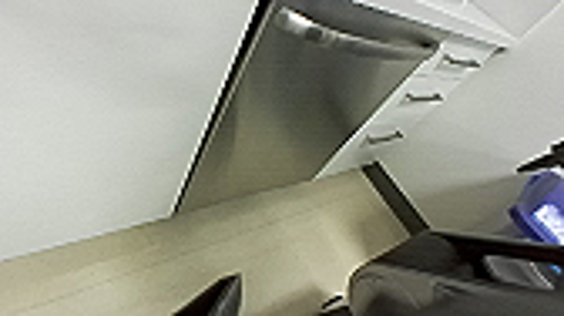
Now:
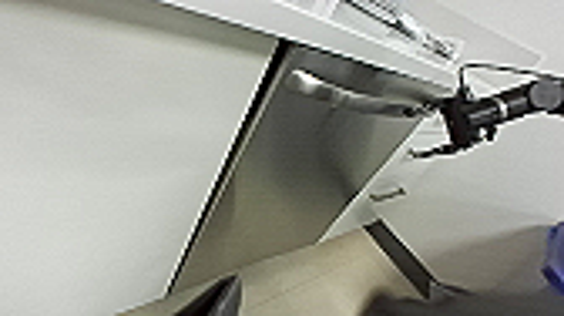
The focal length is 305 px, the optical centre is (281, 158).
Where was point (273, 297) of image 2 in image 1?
[269, 223]
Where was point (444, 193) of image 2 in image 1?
[440, 139]
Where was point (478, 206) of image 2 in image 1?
[470, 153]
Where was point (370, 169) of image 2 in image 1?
[367, 110]
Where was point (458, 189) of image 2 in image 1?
[454, 136]
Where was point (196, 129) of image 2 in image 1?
[192, 64]
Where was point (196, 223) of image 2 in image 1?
[196, 151]
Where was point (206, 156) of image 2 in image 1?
[202, 90]
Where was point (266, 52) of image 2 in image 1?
out of view
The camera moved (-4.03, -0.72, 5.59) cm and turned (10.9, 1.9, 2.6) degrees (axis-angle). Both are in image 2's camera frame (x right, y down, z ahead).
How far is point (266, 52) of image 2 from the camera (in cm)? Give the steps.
Match in image 1: out of view, so can't triangulate
Depth by eye ≈ 43.2 cm
